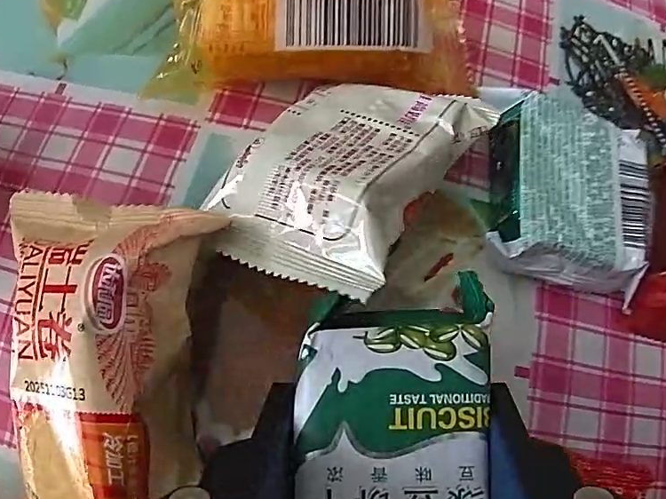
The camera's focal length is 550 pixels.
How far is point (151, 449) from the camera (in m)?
0.114
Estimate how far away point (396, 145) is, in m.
0.147
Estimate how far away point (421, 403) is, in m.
0.105
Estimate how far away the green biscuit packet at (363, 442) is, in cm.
10.9
